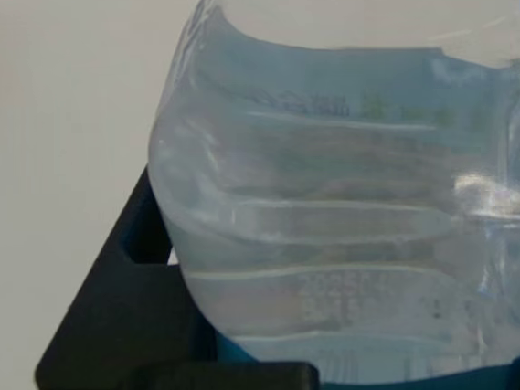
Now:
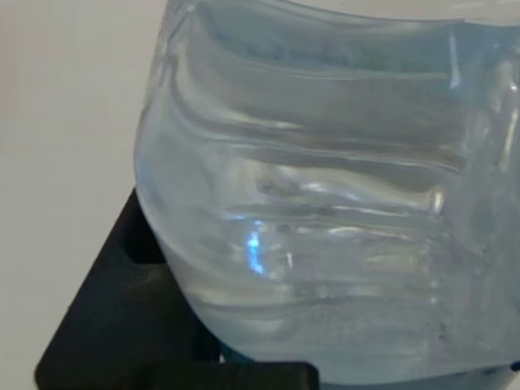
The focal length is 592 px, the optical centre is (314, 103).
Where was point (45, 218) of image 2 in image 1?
[35, 198]
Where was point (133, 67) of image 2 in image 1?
[113, 60]
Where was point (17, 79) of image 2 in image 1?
[5, 76]
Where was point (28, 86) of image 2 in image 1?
[16, 81]
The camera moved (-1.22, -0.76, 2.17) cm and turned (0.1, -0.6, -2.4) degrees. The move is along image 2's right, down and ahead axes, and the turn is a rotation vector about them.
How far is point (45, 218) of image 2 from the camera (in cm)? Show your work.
Same point in image 1: (35, 198)
Lens distortion: small
Without the rotation = (35, 198) rotated by (-0.1, 0.6, 2.4) degrees = (39, 187)
Parallax in y = 187 - 218 = -31 px
Pixels from centre = 187 - 103 = 84 px
Depth = (focal length * move down - pixels from centre * move ahead) / parallax = (592 * (-0.76) - 84 * 2.17) / (-31) = (-449.92 - 182.28) / (-31) = -632.2 / (-31) = 20.4 cm
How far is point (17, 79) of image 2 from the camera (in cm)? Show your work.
Same point in image 1: (5, 76)
Lens distortion: small
Without the rotation = (5, 76) rotated by (-0.1, 0.6, 2.4) degrees = (14, 64)
Parallax in y = 64 - 79 = -15 px
Pixels from centre = 64 - 103 = -39 px
Depth = (focal length * move down - pixels from centre * move ahead) / parallax = (592 * (-0.76) - (-39) * 2.17) / (-15) = (-449.92 - (-84.63)) / (-15) = -365.29 / (-15) = 24.4 cm
